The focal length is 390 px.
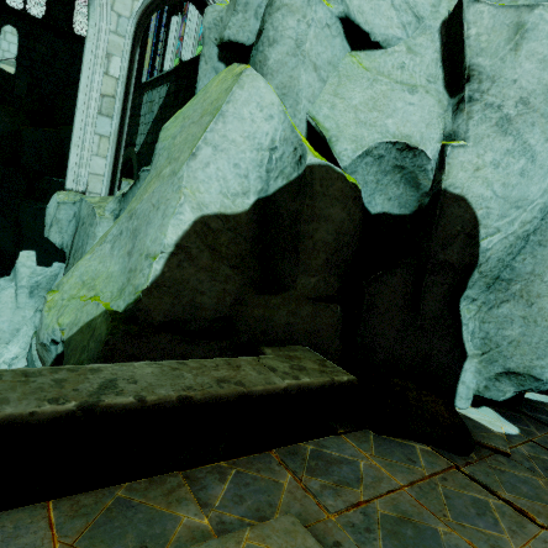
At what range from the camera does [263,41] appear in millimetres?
5024

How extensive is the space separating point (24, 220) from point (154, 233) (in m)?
17.7

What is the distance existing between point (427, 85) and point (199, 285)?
4.00m

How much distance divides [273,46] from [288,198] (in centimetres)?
189

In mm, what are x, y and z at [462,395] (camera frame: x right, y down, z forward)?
(2842, 1823, 5703)

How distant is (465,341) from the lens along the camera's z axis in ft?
18.5

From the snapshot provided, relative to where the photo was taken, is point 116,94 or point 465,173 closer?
point 465,173

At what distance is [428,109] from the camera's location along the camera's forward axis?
5084 mm

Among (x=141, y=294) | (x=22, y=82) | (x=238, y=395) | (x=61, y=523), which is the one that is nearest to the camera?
(x=61, y=523)

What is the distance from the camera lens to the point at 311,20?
481 cm

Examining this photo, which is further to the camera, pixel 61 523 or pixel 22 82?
pixel 22 82

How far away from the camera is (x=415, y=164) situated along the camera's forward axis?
5178 millimetres

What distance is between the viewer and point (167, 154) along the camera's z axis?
5.32m

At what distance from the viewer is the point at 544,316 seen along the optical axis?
5.10 m

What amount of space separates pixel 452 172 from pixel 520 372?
2.96 m

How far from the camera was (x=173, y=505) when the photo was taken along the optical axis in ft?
9.90

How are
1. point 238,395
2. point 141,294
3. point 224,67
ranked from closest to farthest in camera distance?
point 238,395 → point 141,294 → point 224,67

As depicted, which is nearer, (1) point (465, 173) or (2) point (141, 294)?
(2) point (141, 294)

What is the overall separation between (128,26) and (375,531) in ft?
32.2

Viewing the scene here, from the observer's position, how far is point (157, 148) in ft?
18.9

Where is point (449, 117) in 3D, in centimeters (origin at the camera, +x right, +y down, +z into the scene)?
(235, -208, 504)

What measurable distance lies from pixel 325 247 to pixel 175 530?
3.29 metres

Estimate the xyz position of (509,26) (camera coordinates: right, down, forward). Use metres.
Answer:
(2.94, -3.09, 4.65)
